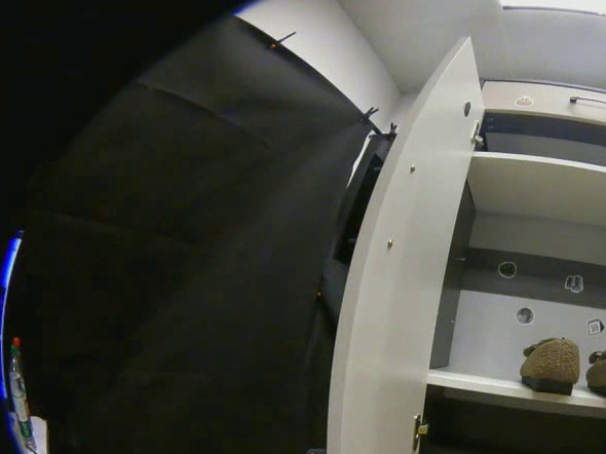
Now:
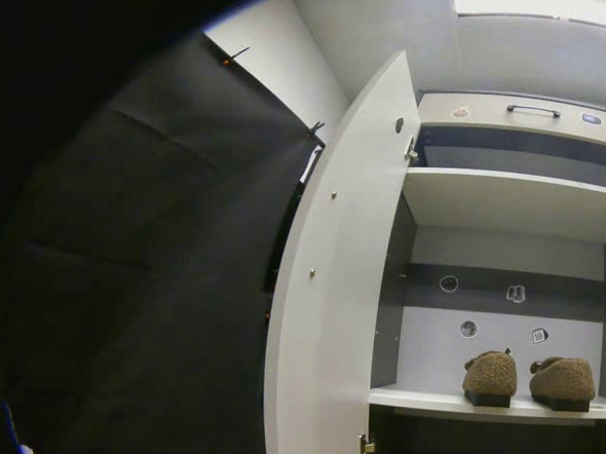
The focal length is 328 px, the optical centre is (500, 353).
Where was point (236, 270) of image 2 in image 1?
[287, 249]
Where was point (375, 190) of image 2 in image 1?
[444, 171]
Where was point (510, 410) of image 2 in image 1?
[571, 398]
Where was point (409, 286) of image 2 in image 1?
[467, 269]
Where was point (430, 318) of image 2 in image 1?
[487, 303]
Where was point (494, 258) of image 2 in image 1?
[554, 247]
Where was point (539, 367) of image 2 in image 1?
[599, 357]
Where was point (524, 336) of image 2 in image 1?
[580, 326]
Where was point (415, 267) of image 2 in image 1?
[473, 252]
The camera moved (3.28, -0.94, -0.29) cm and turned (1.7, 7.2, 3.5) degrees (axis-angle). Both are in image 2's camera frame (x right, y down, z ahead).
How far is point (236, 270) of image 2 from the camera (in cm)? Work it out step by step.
In image 1: (287, 249)
Lens distortion: too large to triangulate
Estimated depth ≈ 68.5 cm
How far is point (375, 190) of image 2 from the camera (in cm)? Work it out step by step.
In image 1: (444, 171)
Lens distortion: too large to triangulate
Estimated depth ≈ 37.2 cm
